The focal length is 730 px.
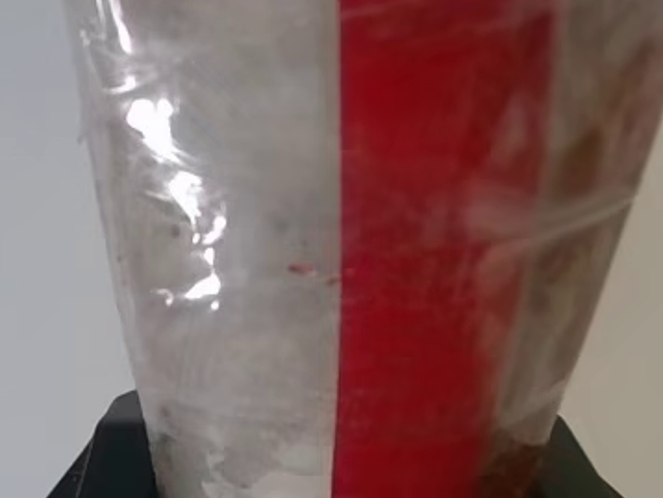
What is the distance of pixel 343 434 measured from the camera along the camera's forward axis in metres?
0.061

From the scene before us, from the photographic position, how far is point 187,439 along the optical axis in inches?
2.57

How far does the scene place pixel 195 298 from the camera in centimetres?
6.3

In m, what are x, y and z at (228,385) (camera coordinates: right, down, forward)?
(-0.009, 0.012, 0.062)

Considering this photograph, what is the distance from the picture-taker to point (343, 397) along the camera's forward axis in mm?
61

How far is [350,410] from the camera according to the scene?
0.061 m

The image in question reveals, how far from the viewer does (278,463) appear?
63mm

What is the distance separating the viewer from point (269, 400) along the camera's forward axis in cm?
6.1

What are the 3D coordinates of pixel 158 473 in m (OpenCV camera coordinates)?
(-0.017, 0.022, 0.069)

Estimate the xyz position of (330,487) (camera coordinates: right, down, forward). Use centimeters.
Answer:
(0.0, 2.1, 6.2)

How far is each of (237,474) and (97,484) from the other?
0.59 inches

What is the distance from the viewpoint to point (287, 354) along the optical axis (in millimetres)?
60

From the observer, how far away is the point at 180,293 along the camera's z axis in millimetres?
64
